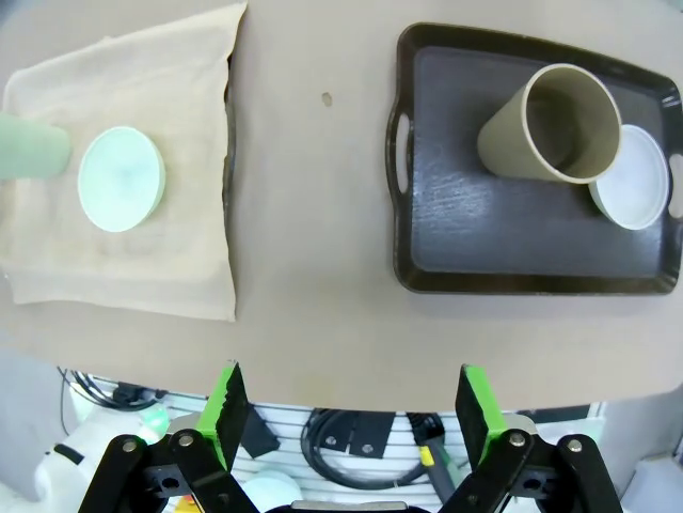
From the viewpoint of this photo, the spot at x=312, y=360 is 44 cm away.
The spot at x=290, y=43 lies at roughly 38 cm from the camera.
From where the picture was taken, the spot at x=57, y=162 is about 39 cm away.
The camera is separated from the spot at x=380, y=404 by 45 cm.
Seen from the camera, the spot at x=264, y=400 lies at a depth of 46 cm.
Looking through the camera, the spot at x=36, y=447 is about 157 cm away.
